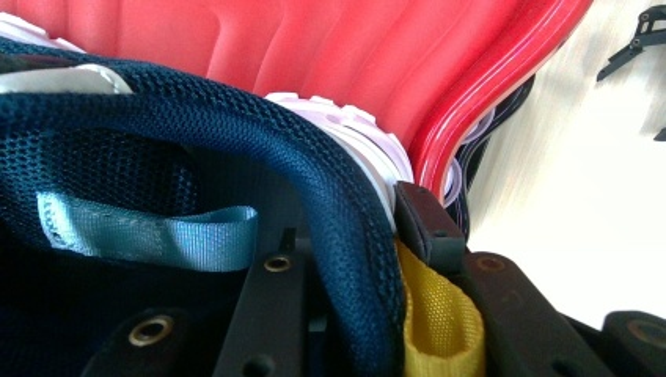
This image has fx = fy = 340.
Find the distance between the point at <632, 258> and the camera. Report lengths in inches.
From the lens, the point at <632, 258> is about 14.9 inches away.

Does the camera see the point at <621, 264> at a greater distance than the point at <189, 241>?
Yep.

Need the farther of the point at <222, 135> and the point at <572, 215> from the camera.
Of the point at <222, 135> and the point at <572, 215>, the one sitting further away is the point at <572, 215>.

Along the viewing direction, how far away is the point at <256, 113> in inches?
From the viewpoint of this photo, the point at <256, 113> is 3.0 inches away.

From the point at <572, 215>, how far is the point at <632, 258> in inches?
From the point at <572, 215> to the point at <632, 258> it is 2.9 inches.

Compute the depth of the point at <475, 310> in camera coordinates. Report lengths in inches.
The range from the camera to the point at <475, 310> is 2.4 inches.

